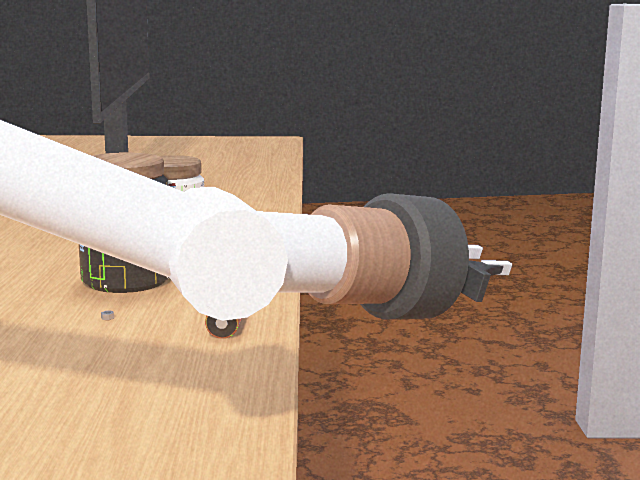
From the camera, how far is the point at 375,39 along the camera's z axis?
4.427m

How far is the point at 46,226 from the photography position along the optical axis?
454 mm

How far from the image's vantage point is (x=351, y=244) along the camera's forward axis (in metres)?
0.507

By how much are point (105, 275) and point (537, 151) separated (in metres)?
4.173

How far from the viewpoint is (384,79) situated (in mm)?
4484

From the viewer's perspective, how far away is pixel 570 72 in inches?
184.20

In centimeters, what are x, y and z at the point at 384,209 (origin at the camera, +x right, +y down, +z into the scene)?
(3.8, -1.8, 54.6)

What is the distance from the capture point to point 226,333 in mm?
710

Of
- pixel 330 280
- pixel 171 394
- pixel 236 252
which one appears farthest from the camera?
pixel 171 394

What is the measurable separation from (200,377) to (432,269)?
0.200m

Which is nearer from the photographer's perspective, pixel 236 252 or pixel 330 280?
pixel 236 252

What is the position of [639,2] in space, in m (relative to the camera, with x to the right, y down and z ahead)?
(1.614, -1.200, 4.665)

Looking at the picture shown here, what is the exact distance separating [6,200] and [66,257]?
1.657 feet

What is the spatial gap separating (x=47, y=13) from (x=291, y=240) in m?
3.923

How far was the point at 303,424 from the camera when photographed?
2.156m

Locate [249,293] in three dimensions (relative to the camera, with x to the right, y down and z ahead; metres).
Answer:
(-0.035, 0.027, 0.462)

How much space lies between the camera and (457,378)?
242.9cm

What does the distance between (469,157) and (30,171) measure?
4.345m

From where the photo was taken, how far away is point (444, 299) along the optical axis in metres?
0.545

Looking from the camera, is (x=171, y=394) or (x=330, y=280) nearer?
(x=330, y=280)

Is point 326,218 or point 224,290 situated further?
point 326,218

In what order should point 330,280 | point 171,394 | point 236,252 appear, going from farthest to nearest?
point 171,394 > point 330,280 > point 236,252

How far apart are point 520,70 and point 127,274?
4.079 m
